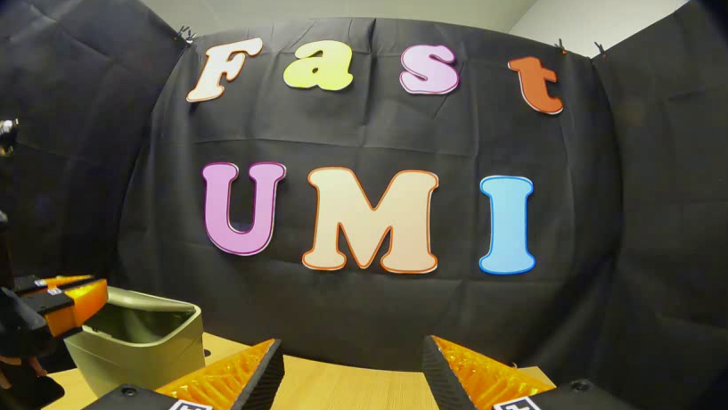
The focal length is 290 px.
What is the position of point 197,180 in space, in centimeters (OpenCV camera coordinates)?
(-44.5, -7.7, 66.5)

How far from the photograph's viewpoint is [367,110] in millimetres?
666

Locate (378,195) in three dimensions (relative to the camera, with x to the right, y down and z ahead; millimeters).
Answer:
(32, -24, 627)

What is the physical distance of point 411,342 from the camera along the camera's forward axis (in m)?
0.58

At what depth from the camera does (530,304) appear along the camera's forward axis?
556 millimetres

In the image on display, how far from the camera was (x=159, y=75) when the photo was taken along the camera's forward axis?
2.119 feet

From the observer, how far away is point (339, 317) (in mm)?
603

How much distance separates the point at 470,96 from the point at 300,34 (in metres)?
0.54

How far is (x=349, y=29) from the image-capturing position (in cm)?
70.4

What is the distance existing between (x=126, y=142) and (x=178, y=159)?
206mm

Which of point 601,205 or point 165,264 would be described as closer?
point 601,205

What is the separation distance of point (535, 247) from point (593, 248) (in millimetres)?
195

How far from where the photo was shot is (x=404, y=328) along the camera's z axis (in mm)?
585

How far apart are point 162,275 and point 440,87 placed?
982mm

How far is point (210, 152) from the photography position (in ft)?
2.20

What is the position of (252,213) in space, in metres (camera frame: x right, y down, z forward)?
(-0.275, 0.023, 0.663)

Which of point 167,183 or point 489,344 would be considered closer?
point 489,344

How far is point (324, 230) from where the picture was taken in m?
0.62

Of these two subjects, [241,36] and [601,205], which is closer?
[601,205]

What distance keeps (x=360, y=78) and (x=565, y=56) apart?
68.8cm

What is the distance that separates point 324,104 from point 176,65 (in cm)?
58.4
